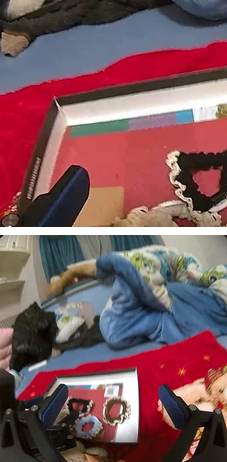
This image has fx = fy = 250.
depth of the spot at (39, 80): 45.9 centimetres
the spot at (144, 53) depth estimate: 35.0 centimetres
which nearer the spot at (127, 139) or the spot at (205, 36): the spot at (127, 139)
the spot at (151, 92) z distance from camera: 27.8 centimetres
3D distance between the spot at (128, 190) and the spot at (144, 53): 20.4 centimetres
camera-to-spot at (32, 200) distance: 22.1 centimetres
